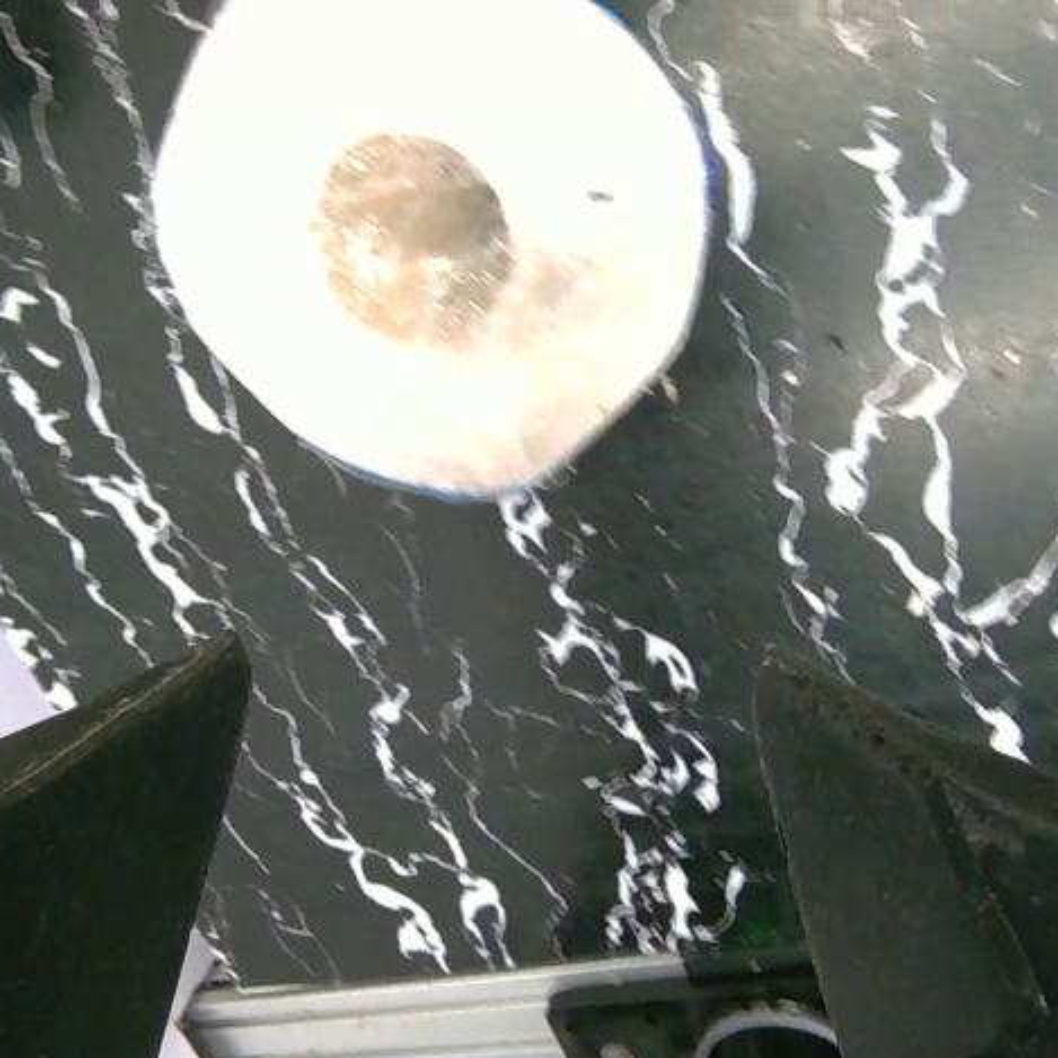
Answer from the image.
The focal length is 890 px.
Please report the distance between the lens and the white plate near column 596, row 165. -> approximately 15.2cm
